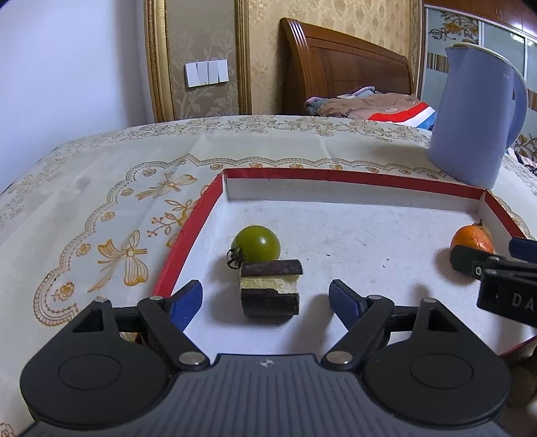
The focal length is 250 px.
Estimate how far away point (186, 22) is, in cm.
62.3
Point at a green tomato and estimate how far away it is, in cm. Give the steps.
Location: (257, 244)
Endpoints: (230, 247), (279, 240)
Size in the image = √((279 − 230)² + (247 − 240)²) = 49 px
Real size ≈ 3.3 cm
Depth = focal length × real size / size in the image = 250 × 3.3 / 49 = 16.8 cm
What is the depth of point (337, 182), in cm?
23.9
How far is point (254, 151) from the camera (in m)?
0.369
